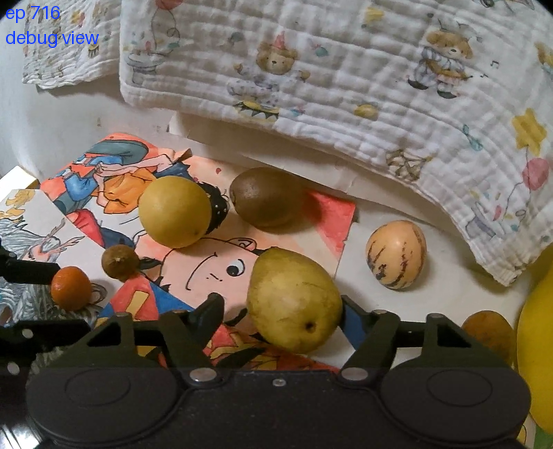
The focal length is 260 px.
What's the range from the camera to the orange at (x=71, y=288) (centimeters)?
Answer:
13.4 cm
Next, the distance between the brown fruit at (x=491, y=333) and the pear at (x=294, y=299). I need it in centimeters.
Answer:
14.4 cm
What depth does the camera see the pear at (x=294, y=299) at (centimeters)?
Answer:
12.7 cm
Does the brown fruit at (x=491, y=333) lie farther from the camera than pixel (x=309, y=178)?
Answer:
no
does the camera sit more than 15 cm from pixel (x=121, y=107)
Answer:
yes
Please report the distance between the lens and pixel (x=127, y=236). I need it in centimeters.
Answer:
20.2 cm
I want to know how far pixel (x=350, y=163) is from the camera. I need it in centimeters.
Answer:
20.7 cm
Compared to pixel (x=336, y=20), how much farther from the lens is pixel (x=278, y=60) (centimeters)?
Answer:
3.2 cm
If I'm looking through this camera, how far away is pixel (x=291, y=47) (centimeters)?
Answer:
15.0 cm
